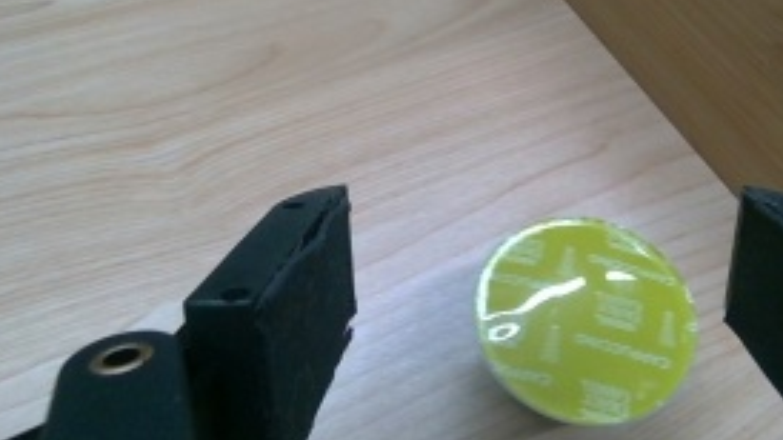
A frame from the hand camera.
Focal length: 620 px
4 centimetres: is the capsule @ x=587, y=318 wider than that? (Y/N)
Y
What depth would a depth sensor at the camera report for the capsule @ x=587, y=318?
14.4 centimetres
